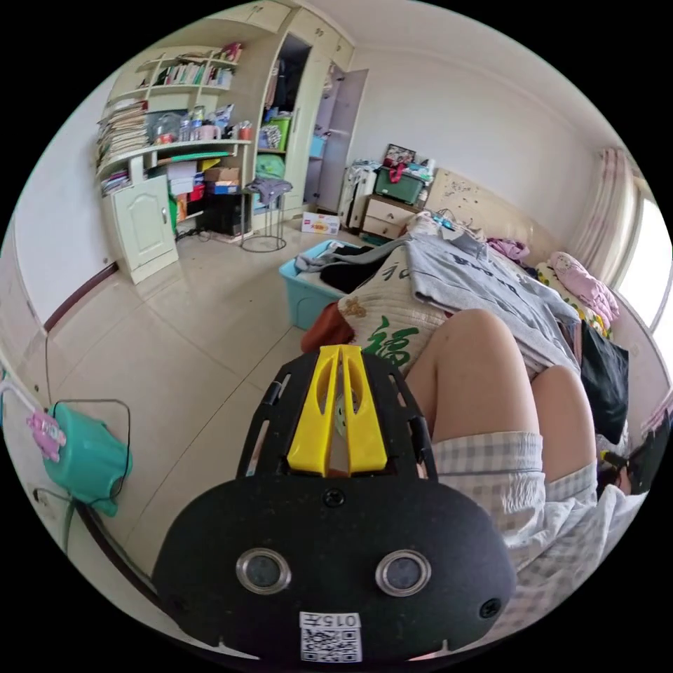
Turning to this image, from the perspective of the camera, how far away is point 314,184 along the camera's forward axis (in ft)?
8.984

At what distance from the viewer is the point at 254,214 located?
78.31 inches

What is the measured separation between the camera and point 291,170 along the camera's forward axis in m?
1.998

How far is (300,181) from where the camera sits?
7.445 ft

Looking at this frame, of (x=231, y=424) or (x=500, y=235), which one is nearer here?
(x=231, y=424)

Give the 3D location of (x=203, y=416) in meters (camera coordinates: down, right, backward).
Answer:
(0.304, -0.566, -0.677)

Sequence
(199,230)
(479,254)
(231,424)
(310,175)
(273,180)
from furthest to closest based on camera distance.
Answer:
(310,175)
(199,230)
(273,180)
(479,254)
(231,424)

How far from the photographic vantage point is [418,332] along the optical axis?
17.20 inches

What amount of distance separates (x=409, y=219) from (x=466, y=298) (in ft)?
7.287

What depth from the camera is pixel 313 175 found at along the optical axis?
2.589 meters

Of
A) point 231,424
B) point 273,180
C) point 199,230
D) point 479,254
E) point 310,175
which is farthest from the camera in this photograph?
point 310,175

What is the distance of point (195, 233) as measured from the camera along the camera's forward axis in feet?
6.226

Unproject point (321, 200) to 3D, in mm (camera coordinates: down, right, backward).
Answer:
(-2497, -313, -2923)

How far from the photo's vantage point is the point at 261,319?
1.115 m

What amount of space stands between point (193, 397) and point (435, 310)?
0.970 m

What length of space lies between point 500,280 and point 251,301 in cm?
142.5

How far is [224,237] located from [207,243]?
0.706 ft

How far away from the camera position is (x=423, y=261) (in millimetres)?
539

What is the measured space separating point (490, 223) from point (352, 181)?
80.20 inches

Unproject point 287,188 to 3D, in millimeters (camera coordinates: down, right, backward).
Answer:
(-1412, -479, -1451)

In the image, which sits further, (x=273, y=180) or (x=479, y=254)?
(x=273, y=180)

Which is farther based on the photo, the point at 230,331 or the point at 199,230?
the point at 199,230

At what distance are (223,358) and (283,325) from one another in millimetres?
384
